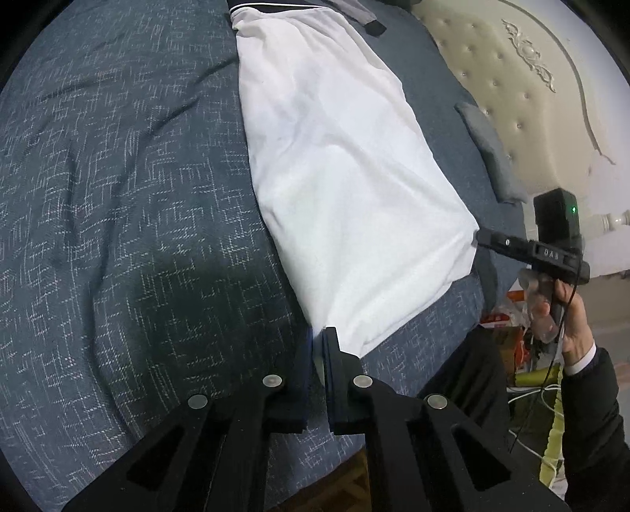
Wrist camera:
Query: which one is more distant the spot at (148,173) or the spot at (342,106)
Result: spot at (342,106)
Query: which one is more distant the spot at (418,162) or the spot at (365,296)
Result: spot at (418,162)
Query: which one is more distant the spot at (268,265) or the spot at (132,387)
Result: spot at (268,265)
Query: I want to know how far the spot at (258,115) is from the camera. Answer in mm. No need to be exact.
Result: 163
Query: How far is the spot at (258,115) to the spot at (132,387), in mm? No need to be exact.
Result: 211
